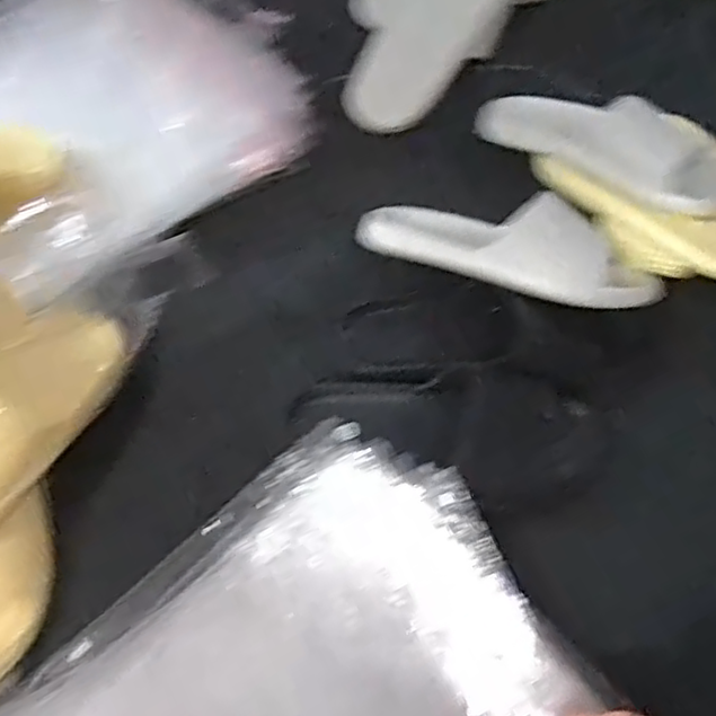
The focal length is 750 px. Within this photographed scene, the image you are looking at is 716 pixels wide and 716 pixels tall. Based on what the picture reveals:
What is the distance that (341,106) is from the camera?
0.780 metres

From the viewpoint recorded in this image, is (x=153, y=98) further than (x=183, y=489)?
Yes

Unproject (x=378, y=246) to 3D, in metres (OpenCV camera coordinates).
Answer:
(0.020, -0.102, 0.673)

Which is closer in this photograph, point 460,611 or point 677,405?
point 460,611

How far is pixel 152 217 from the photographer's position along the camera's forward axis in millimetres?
712

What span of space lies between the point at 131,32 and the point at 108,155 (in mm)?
148

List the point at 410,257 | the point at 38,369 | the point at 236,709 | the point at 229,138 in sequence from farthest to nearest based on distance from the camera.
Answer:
the point at 229,138, the point at 410,257, the point at 38,369, the point at 236,709

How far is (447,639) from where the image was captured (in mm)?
539

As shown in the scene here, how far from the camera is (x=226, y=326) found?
27.25 inches

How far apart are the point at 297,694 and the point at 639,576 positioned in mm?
277

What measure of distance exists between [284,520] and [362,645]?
10.1cm

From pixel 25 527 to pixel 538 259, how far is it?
443 mm

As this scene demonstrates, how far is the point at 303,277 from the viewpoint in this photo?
692 mm

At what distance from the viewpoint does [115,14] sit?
79.1cm

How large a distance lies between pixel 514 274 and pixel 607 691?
1.053ft

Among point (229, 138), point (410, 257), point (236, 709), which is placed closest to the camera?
point (236, 709)

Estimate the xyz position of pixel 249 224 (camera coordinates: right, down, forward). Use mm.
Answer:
(-100, -127, 712)

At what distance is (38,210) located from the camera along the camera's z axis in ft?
2.247

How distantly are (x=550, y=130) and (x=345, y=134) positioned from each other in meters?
0.208

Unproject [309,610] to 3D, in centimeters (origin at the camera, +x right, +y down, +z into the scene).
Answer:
(-3.2, 17.4, 54.1)

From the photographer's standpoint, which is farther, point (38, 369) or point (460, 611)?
point (38, 369)

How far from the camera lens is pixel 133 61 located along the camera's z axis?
77.2 cm

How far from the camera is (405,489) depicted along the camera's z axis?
560 millimetres
